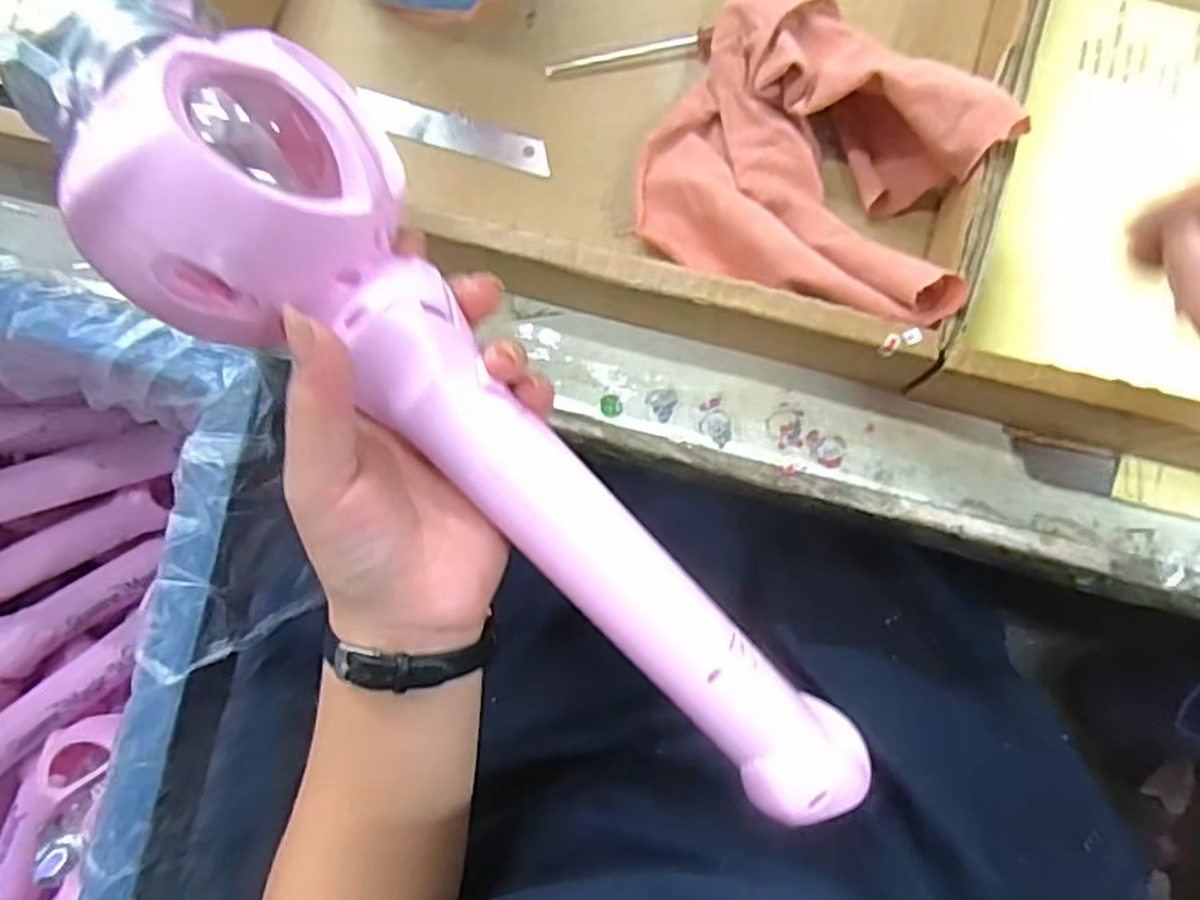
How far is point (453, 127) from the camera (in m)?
0.370
